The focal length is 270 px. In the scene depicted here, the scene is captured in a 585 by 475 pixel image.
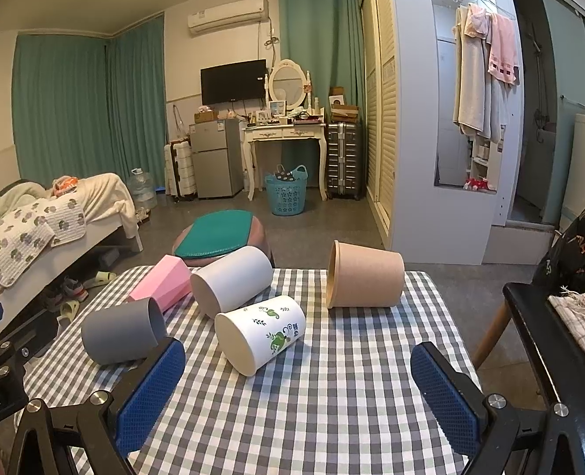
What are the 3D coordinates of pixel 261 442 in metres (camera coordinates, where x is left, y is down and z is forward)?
(0.028, 0.175, 0.184)

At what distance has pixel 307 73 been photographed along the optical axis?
2352 millimetres

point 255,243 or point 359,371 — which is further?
point 255,243

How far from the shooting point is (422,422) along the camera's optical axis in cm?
18.5

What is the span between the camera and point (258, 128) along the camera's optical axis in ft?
7.63

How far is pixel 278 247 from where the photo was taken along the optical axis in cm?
166.6

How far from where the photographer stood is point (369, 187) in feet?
7.78

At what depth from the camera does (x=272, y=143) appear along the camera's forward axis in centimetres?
262.1

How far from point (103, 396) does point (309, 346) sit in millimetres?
258

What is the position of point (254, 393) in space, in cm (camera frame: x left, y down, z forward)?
(3.9, 15.3, 23.5)

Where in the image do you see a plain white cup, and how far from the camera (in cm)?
(231, 286), 32.9 cm

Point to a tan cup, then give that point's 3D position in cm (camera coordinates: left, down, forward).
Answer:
(366, 275), at (-8.5, 4.4, 30.6)

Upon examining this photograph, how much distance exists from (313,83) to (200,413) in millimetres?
2795

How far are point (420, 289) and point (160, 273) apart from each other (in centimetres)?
38.3

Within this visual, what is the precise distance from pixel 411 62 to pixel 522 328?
3.852ft

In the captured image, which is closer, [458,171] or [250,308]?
[250,308]

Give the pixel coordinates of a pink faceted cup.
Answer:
(163, 284)

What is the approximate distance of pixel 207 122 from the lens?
2.41 m

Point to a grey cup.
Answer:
[123, 330]

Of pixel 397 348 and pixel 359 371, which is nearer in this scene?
pixel 359 371

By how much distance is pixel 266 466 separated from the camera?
161 millimetres
